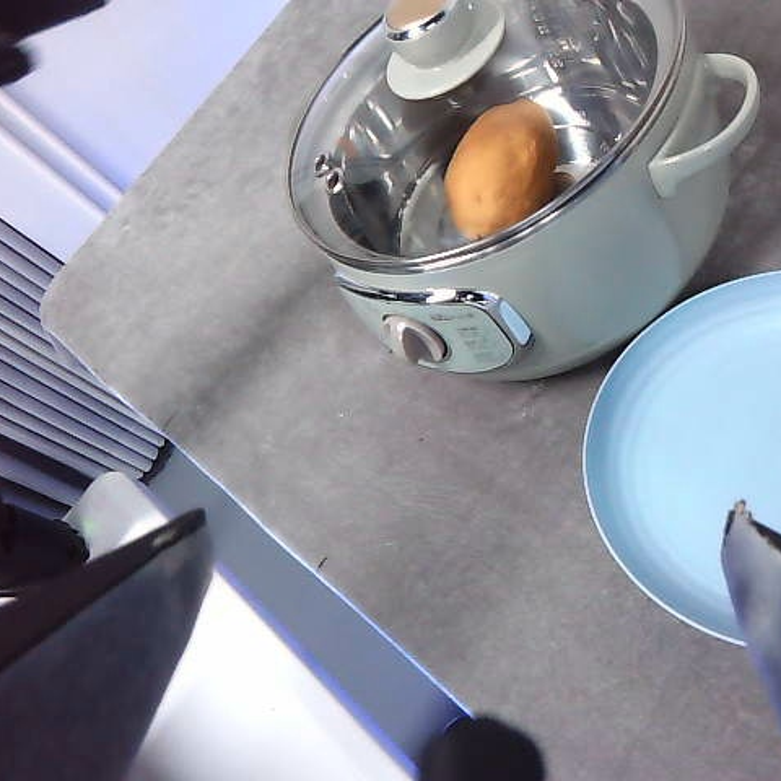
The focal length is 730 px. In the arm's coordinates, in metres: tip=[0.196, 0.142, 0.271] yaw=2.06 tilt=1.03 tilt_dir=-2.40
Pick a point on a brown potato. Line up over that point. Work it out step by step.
Brown potato: at (503, 166)
Where the gripper would land: (687, 752)
Error right in the image ≈ -0.040 m
Error up in the image ≈ 0.292 m
Image right, in the arm's axes = (cos(yaw), sin(yaw)) = (cos(2.06), sin(2.06)) = (-0.470, 0.883)
Image up, in the arm's axes = (-sin(yaw), cos(yaw)) = (-0.883, -0.470)
Move = error right * image right + error up * image up = -0.040 * (-0.470, 0.883) + 0.292 * (-0.883, -0.470) = (-0.239, -0.173) m
Target = tip + move = (0.196, 0.142) + (-0.239, -0.173) = (-0.043, -0.031) m
Distance to move = sqrt((-0.239)^2 + (-0.173)^2) = 0.295 m
Lined up already (within 0.02 m)? 0.295 >= 0.02, so no
